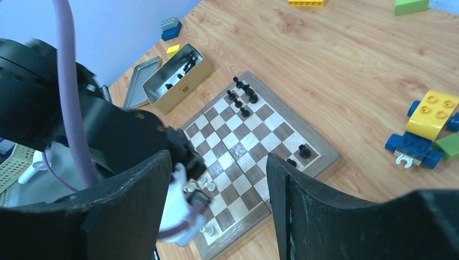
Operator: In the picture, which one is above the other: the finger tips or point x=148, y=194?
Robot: In the picture, the finger tips are above point x=148, y=194.
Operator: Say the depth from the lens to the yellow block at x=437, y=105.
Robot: 10.9 in, roughly.
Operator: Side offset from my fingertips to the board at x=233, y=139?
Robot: 0.7 in right, approximately.
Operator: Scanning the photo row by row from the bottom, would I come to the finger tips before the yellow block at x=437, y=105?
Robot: Yes.
